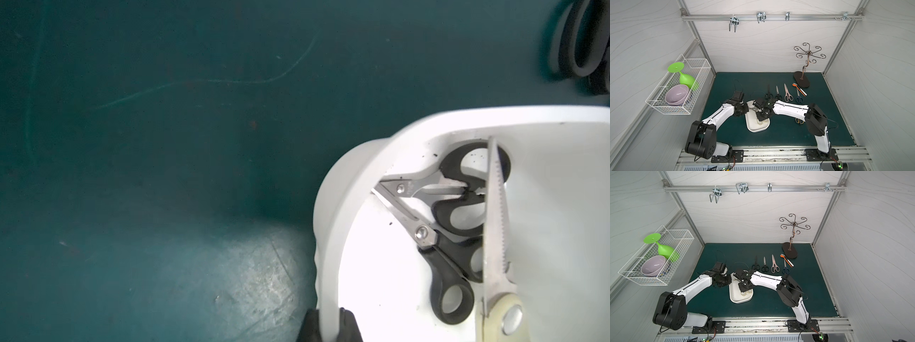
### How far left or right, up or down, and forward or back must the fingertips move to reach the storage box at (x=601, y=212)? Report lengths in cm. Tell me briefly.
I'd say 13.7 centimetres right, 2.4 centimetres up and 4.0 centimetres forward.

